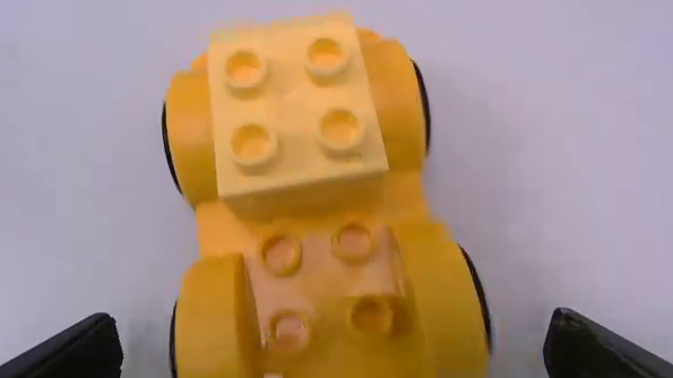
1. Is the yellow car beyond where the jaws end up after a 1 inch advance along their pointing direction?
Nope
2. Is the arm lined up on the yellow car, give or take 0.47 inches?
Nope
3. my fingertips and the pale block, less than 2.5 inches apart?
Yep
